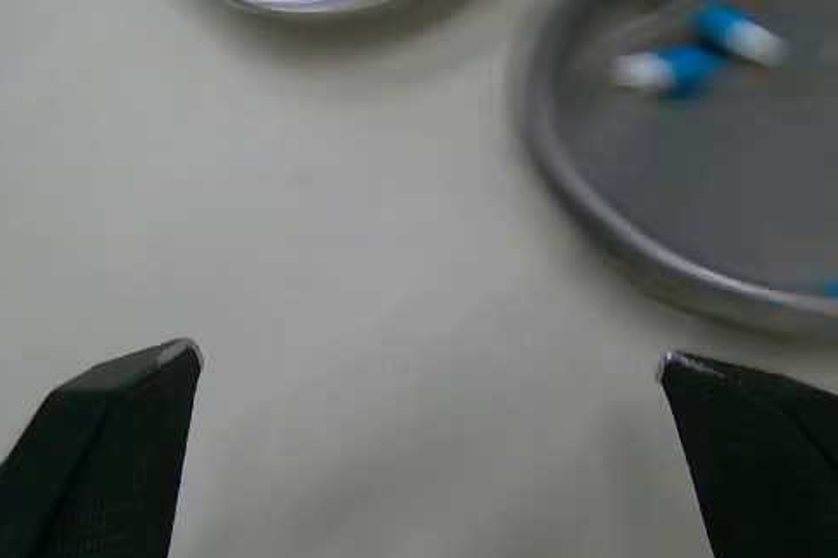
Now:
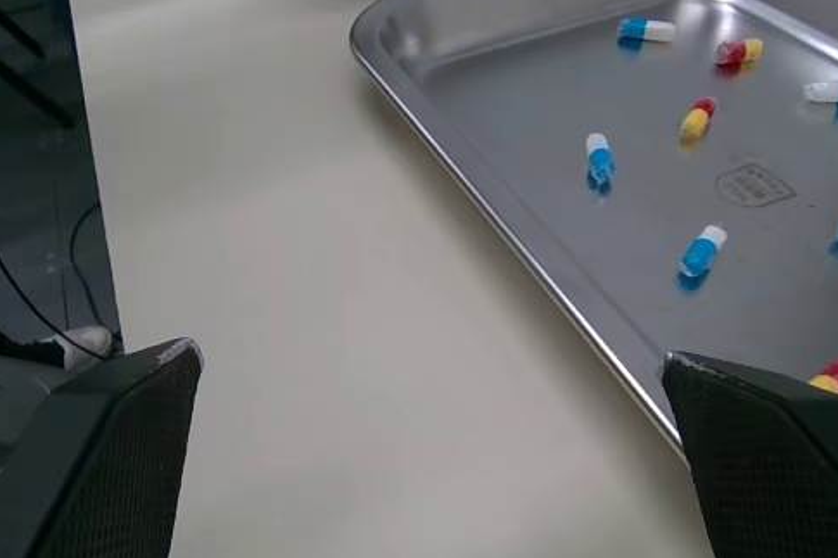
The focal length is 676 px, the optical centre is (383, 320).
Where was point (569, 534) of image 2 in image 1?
[99, 23]
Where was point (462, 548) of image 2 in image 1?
[26, 55]
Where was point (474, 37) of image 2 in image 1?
out of view
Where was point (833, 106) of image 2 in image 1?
out of view
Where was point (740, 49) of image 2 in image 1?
out of view
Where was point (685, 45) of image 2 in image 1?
out of view
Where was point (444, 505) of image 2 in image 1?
[15, 35]
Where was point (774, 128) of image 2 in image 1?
out of view
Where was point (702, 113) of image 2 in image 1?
out of view
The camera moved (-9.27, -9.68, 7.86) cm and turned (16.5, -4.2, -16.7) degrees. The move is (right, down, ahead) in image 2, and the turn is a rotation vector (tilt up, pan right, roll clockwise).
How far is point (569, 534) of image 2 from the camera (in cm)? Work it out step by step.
Same point in image 1: (99, 23)
Lens distortion: small
With the camera's turn undone = (99, 23) rotated by (-16.5, 4.2, 16.7) degrees = (237, 183)
Parallax in y = 183 − 534 = -351 px
Pixels from centre = 183 − 320 = -137 px
Depth = (focal length × move down − pixels from centre × move ahead) / parallax = (676 × (-9.68) − (-137) × 7.86) / (-351) = (-6543.68 − (-1076.82)) / (-351) = -5466.86 / (-351) = 15.6 cm
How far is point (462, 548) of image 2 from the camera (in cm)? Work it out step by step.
Same point in image 1: (26, 55)
Lens distortion: small
With the camera's turn undone = (26, 55) rotated by (-16.5, 4.2, 16.7) degrees = (166, 191)
Parallax in y = 191 − 548 = -357 px
Pixels from centre = 191 − 320 = -129 px
Depth = (focal length × move down − pixels from centre × move ahead) / parallax = (676 × (-9.68) − (-129) × 7.86) / (-357) = (-6543.68 − (-1013.94)) / (-357) = -5529.74 / (-357) = 15.5 cm
